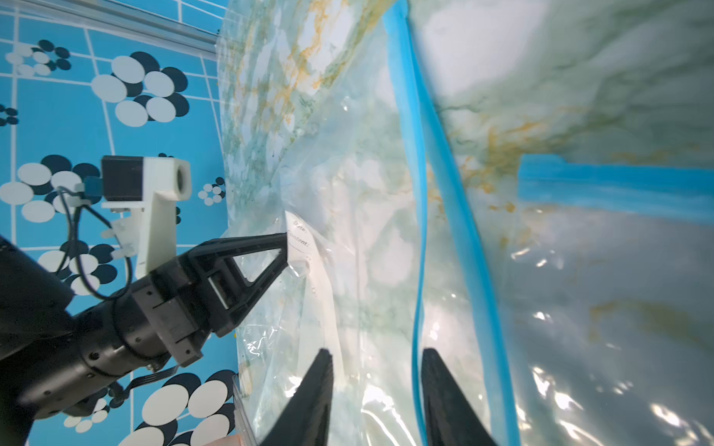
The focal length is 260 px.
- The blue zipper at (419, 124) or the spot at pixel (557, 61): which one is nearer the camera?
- the spot at pixel (557, 61)
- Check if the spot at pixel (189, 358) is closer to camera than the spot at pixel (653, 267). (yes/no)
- no
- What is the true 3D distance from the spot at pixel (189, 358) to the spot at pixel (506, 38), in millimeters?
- ~248 millimetres
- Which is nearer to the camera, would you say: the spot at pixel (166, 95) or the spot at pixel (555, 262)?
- the spot at pixel (555, 262)
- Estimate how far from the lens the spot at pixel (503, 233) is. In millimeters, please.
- ~95 millimetres
